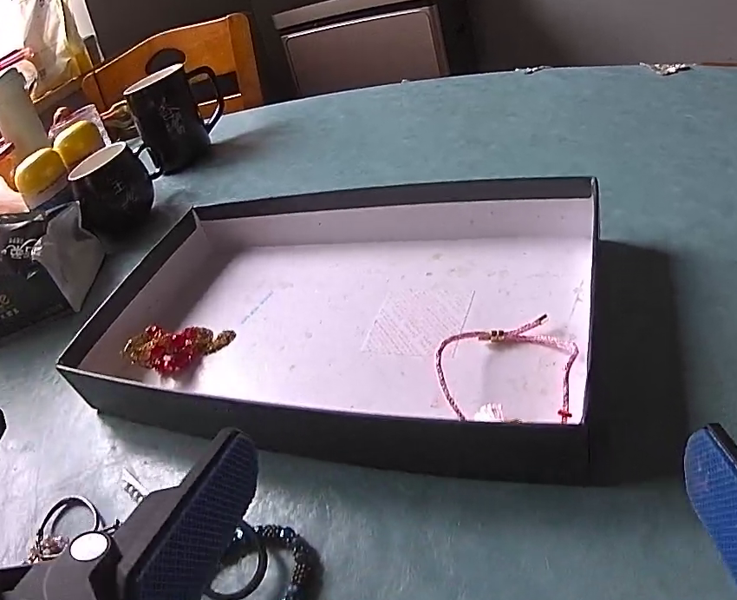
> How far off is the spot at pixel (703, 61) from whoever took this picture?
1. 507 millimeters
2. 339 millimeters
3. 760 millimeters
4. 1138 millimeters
4
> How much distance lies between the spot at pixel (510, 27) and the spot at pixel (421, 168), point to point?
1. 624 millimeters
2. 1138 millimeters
2
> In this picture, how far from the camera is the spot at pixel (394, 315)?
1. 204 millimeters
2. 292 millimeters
2
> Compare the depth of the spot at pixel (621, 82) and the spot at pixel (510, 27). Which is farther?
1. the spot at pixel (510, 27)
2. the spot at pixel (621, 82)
1
